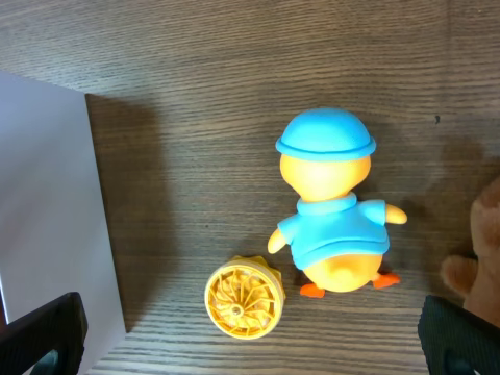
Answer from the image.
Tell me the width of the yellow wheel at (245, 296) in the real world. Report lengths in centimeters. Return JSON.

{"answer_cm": 5}

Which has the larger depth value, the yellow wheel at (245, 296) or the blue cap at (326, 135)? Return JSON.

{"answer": "yellow wheel"}

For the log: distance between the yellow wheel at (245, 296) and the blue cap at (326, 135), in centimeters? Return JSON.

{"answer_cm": 11}

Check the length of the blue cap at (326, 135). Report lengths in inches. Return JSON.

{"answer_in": 2}

